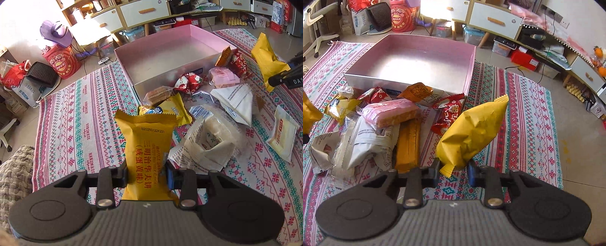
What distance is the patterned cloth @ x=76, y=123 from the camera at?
approximately 28.6cm

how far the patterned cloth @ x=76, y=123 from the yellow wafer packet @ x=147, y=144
approximately 22.8cm

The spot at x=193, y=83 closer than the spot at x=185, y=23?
yes

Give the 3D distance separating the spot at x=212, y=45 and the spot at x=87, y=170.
approximately 41.3cm

